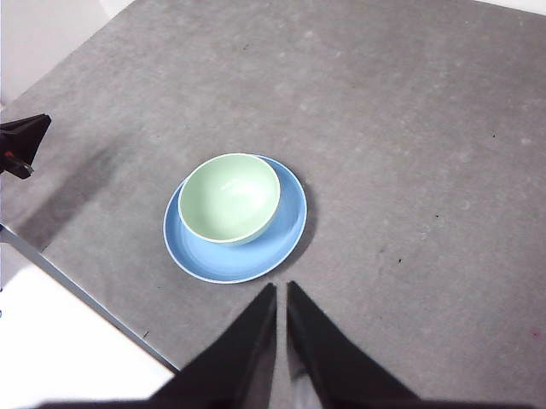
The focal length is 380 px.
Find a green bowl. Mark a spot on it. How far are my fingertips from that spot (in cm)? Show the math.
Where the fingertips would meet: at (282, 295), depth ≈ 12.3 cm
Green bowl: at (228, 199), depth ≈ 54.0 cm
Forward = object depth - fingertip depth = 54.0 - 12.3 = 41.7 cm
Right of the fingertips ≈ -7.4 cm
Down from the fingertips ≈ -3.5 cm
Straight-line distance = √(forward² + right² + down²) = √(41.7² + (-7.4)² + (-3.5)²) = 42.5 cm
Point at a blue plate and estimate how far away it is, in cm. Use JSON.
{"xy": [211, 262], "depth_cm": 50.9}
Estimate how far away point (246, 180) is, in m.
0.536
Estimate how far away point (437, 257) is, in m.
0.474
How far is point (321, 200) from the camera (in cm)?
53.6
